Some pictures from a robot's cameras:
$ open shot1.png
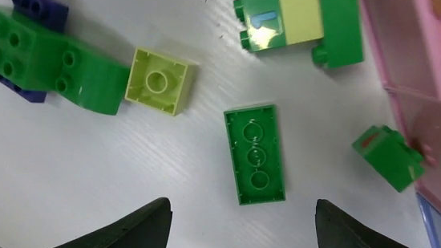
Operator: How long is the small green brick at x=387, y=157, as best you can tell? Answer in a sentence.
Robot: I'd guess 1.6 in.
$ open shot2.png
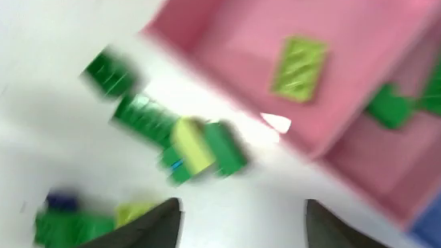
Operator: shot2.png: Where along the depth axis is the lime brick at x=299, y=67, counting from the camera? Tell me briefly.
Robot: About 9.8 in.
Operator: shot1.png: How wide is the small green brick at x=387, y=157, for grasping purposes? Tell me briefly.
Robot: About 0.9 in, judging by the image.
